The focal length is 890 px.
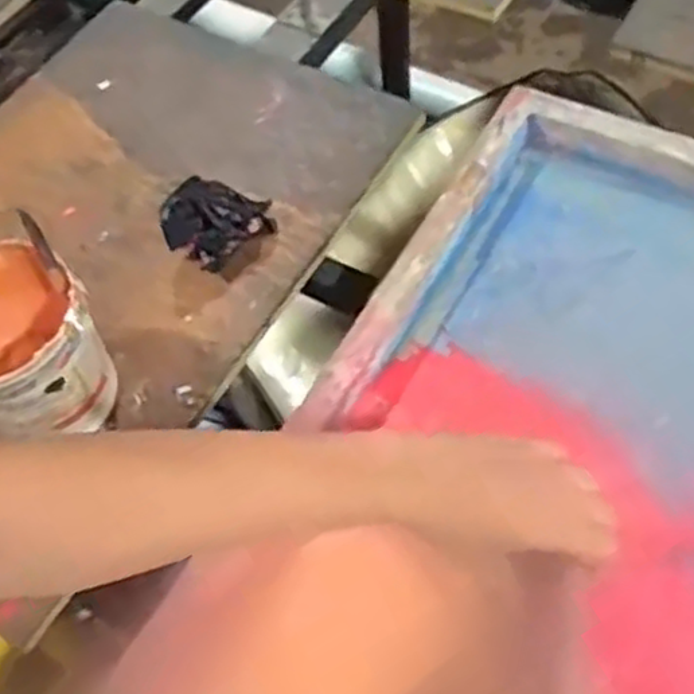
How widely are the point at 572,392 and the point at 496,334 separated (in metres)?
0.080

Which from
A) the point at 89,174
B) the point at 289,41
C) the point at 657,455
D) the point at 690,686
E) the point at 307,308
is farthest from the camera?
the point at 307,308

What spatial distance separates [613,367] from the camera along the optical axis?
724 mm

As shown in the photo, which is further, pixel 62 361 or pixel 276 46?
pixel 276 46

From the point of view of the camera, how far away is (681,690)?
22.97 inches

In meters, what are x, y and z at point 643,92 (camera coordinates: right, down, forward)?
(0.704, -0.605, 2.075)

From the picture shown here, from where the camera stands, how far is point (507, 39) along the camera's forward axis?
235.5cm

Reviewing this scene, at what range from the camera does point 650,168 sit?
0.801m

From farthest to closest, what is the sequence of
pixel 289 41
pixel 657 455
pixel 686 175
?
1. pixel 289 41
2. pixel 686 175
3. pixel 657 455

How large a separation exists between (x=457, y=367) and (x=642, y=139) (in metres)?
0.290

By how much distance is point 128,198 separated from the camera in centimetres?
87.1

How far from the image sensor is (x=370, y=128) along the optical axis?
864mm

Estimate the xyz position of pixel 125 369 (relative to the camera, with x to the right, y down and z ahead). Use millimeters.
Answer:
(-188, 19, 762)

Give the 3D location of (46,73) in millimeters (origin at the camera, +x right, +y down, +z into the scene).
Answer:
(-331, -302, 990)

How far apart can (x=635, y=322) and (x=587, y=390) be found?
0.281 feet

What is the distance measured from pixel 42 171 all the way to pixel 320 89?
0.289 metres

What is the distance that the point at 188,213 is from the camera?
0.800 m

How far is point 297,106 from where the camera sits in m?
0.891

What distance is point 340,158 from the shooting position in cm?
85.9

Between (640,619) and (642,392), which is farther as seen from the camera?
(642,392)

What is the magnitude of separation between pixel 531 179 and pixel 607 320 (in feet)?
0.534

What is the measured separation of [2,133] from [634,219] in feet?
2.085
